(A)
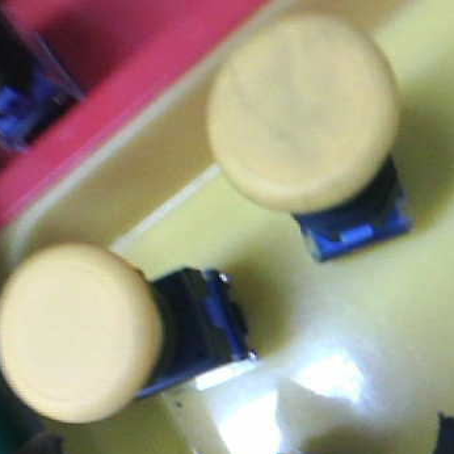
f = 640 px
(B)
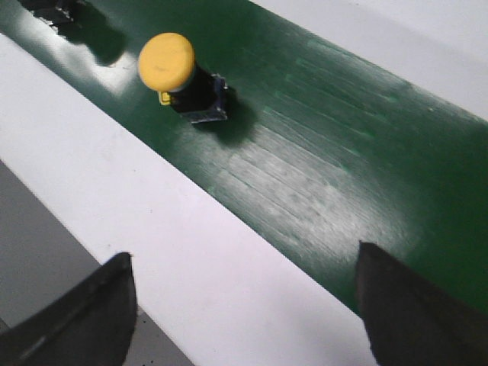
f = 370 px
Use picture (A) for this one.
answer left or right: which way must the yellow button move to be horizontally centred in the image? right
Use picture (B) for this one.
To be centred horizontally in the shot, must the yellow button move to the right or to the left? right
